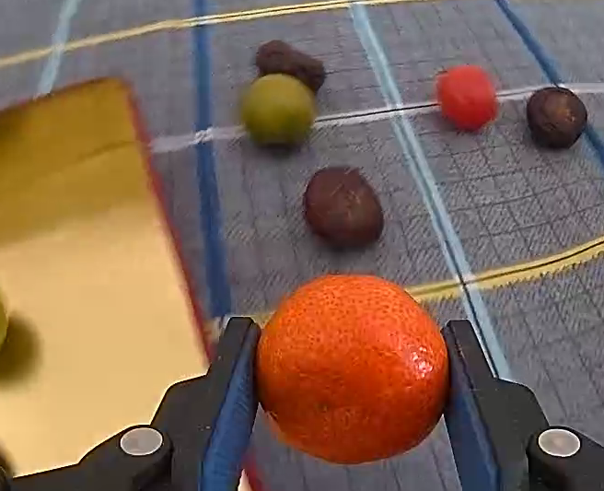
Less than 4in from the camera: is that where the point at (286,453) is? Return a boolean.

false

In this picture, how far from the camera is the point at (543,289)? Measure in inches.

9.3in

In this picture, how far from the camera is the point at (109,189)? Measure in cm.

27.6cm

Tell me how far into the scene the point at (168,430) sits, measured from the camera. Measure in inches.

3.3in

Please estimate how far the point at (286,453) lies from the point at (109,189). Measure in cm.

15.7cm

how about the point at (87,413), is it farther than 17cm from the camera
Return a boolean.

true

